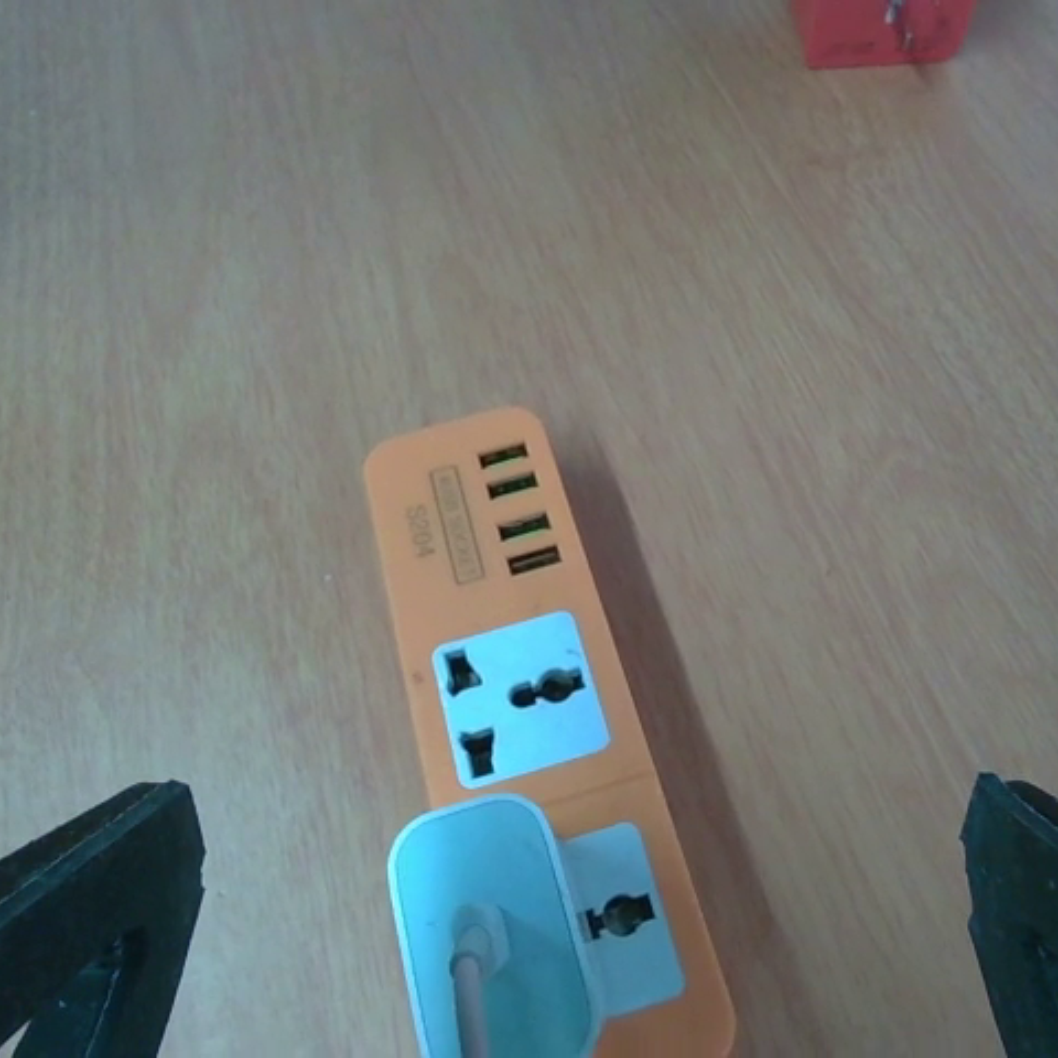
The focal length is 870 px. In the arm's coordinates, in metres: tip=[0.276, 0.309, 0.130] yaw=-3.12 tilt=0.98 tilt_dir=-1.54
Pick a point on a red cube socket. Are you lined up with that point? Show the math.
Red cube socket: at (840, 31)
Spot straight below the gripper: (584, 887)
Offset right in the image ≈ 0.099 m
Offset up in the image ≈ 0.306 m
Image right, in the arm's axes = (cos(yaw), sin(yaw)) = (cos(-3.12), sin(-3.12)) = (-1.000, -0.022)
Image up, in the arm's axes = (-sin(yaw), cos(yaw)) = (0.022, -1.000)
Move = offset right × image right + offset up × image up = 0.099 × (-1.000, -0.022) + 0.306 × (0.022, -1.000) = (-0.092, -0.308) m
New position = tip + move = (0.276, 0.309) + (-0.092, -0.308) = (0.184, 0.001) m
Length of the move = √((-0.092)² + (-0.308)²) = 0.321 m
Lined up (within 0.02 m)? 0.321 ≥ 0.02, so no
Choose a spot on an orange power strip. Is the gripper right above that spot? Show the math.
Orange power strip: at (474, 527)
Spot straight below the gripper: (584, 887)
Offset right in the image ≈ -0.027 m
Offset up in the image ≈ 0.088 m
Image right, in the arm's axes = (cos(yaw), sin(yaw)) = (cos(-3.12), sin(-3.12)) = (-1.000, -0.022)
Image up, in the arm's axes = (-sin(yaw), cos(yaw)) = (0.022, -1.000)
Move = offset right × image right + offset up × image up = -0.027 × (-1.000, -0.022) + 0.088 × (0.022, -1.000) = (0.029, -0.087) m
New position = tip + move = (0.276, 0.309) + (0.029, -0.087) = (0.305, 0.222) m
Length of the move = √(0.029² + (-0.087)²) = 0.092 m
Lined up (within 0.02 m)? 0.092 ≥ 0.02, so no
